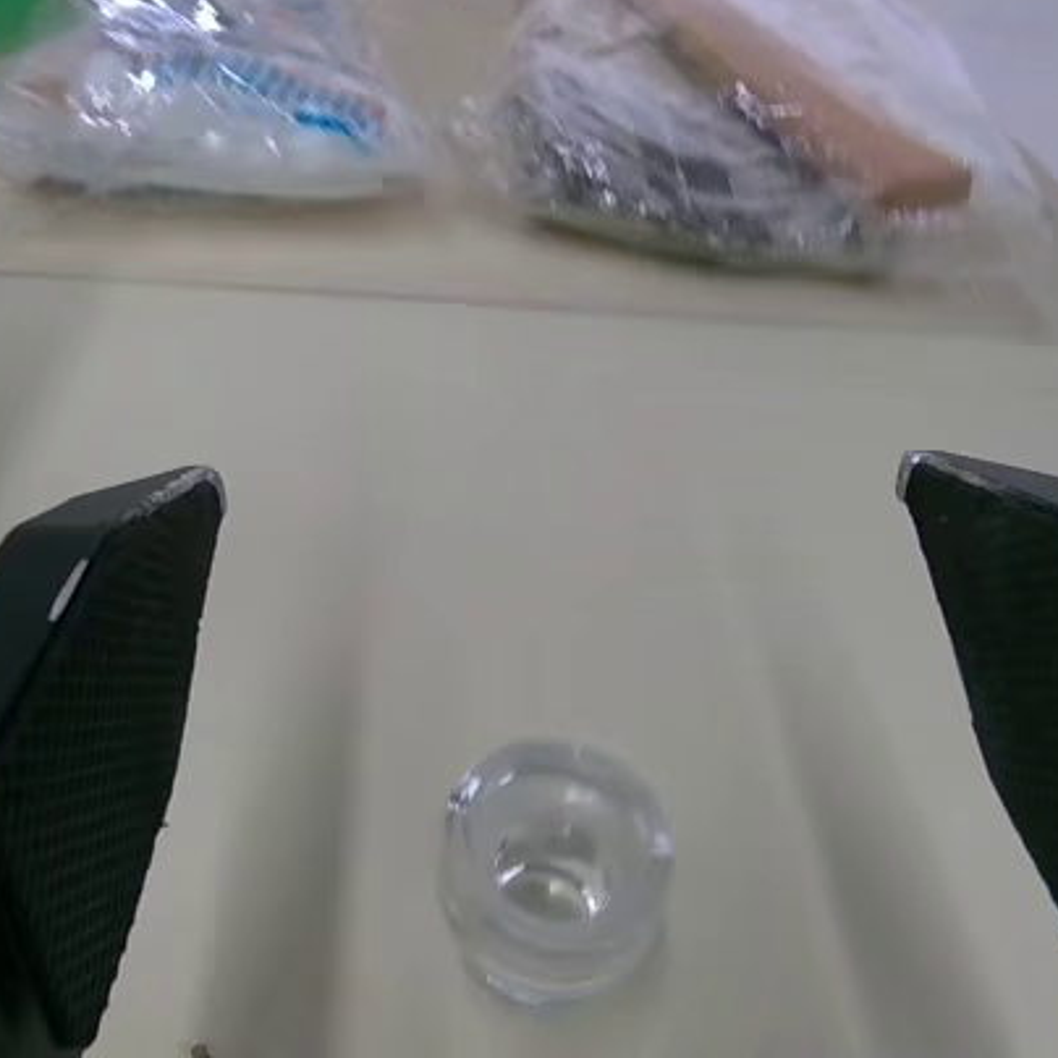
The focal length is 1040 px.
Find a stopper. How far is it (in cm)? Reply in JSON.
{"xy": [556, 868], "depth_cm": 14.7}
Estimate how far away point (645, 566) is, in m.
0.20
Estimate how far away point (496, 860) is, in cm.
14.8
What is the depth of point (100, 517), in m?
0.08
